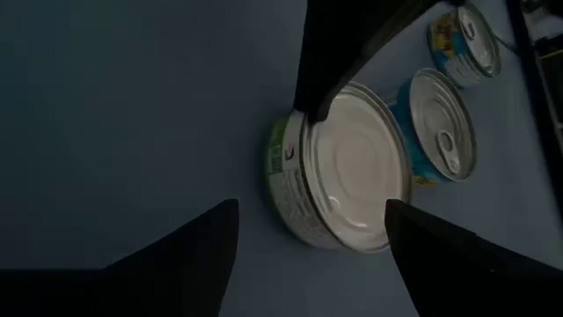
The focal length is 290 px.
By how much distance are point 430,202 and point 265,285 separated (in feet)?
0.521

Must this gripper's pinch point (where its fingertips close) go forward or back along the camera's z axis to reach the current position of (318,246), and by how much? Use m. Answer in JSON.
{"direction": "forward", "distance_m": 0.027}

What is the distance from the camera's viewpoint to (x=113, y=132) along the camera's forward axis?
4.64 inches

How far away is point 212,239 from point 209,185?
6.2cm

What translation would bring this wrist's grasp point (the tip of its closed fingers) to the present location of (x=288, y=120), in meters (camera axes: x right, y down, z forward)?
(-0.008, -0.037, 0.022)

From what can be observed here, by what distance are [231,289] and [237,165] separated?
0.189 ft

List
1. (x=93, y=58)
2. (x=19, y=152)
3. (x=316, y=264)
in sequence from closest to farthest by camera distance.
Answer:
1. (x=19, y=152)
2. (x=93, y=58)
3. (x=316, y=264)

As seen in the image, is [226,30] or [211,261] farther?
[226,30]

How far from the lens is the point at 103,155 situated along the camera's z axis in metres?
0.114

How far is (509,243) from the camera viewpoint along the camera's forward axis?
0.288 m

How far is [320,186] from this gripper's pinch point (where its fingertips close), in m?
0.017

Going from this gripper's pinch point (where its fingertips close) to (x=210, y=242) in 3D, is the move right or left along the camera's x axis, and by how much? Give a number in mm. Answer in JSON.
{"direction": "left", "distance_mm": 30}

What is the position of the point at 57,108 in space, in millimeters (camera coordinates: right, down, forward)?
(-88, -20, 109)

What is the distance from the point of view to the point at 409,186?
0.510ft

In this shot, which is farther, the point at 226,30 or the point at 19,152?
the point at 226,30

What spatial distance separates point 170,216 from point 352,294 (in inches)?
4.38

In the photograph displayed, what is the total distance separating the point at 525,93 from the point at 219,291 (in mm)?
547

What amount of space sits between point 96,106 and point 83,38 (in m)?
0.031

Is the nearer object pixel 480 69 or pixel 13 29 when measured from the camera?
pixel 13 29

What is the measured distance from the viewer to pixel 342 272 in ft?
0.538

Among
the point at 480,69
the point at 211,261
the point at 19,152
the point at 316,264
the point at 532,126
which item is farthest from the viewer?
the point at 532,126

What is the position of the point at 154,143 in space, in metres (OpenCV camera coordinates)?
(-0.057, -0.007, 0.125)

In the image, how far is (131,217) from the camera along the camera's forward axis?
0.114 meters

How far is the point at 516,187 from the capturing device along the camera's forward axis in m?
0.332

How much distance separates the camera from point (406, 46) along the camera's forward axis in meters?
0.269

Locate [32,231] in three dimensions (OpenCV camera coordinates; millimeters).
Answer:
(-87, 24, 97)

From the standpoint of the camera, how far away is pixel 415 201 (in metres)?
0.218
